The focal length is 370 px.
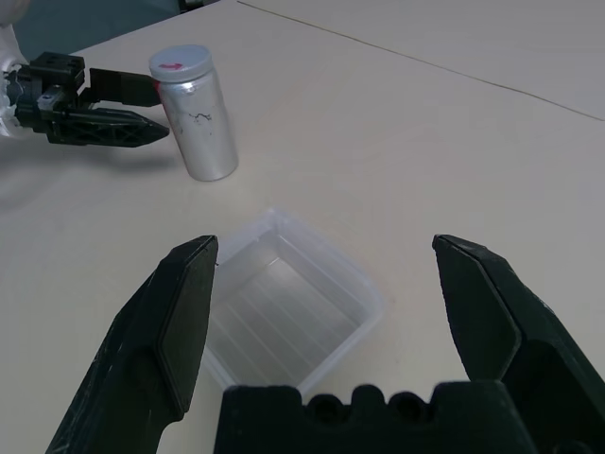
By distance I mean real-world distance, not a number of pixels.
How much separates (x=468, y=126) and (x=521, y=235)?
16.1 cm

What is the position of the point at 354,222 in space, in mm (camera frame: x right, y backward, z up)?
(50, -312, 3)

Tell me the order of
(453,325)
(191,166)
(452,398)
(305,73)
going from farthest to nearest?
1. (305,73)
2. (191,166)
3. (453,325)
4. (452,398)

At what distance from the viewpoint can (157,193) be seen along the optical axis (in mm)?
366

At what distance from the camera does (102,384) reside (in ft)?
0.23

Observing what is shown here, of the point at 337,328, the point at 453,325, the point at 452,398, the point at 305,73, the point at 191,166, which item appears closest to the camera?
the point at 452,398

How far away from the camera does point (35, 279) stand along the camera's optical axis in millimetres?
299

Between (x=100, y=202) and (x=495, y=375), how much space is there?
14.49 inches

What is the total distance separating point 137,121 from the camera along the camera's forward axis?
1.014 ft

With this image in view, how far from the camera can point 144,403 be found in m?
0.08

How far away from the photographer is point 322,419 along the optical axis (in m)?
0.06

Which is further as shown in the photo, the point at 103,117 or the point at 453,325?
the point at 103,117

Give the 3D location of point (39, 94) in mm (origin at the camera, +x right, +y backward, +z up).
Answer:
(-200, -291, 103)

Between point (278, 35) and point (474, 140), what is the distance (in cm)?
41.0

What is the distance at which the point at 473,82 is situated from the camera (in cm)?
46.9

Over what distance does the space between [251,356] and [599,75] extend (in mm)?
534

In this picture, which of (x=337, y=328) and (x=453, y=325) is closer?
(x=453, y=325)

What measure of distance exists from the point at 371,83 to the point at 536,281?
0.33 m

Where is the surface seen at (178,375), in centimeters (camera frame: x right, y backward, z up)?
(-2.7, -8.5, -3.4)

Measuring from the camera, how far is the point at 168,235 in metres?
0.32

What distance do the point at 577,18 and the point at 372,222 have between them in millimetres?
566

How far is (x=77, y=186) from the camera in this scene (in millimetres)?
385

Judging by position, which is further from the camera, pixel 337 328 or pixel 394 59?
pixel 394 59
